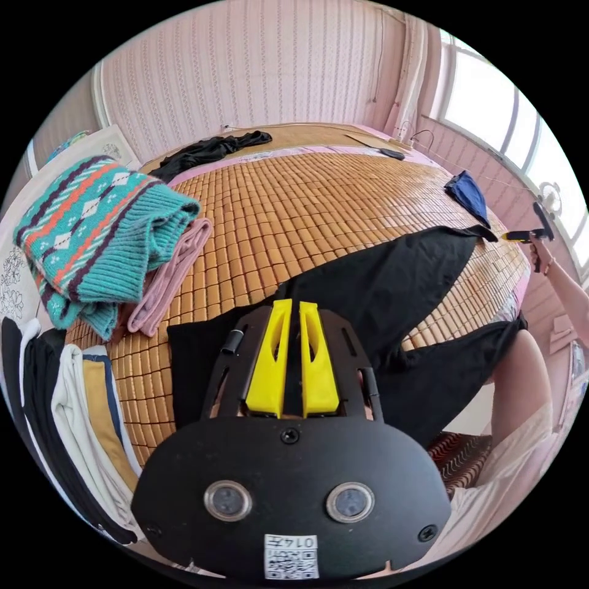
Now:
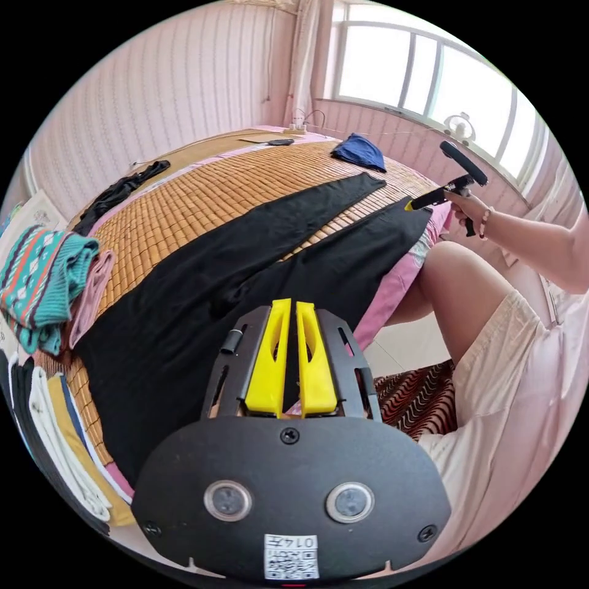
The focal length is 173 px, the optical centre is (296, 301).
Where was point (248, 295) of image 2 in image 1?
[398, 354]
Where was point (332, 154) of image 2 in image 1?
[446, 190]
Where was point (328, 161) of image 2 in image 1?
[442, 195]
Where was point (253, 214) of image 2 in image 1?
[395, 247]
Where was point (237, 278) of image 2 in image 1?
[388, 329]
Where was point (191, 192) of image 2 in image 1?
[310, 183]
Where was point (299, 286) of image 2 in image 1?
[434, 354]
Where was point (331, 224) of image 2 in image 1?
[457, 287]
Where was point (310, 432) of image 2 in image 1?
on the gripper
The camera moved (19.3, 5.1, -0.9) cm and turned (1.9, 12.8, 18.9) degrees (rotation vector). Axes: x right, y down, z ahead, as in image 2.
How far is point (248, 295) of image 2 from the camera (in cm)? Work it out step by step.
Match in image 1: (398, 354)
Lens distortion: too large to triangulate
Depth by eye ≈ 26.4 cm
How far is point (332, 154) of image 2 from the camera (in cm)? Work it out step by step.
Match in image 1: (446, 190)
Lens distortion: too large to triangulate
Depth by eye ≈ 68.6 cm
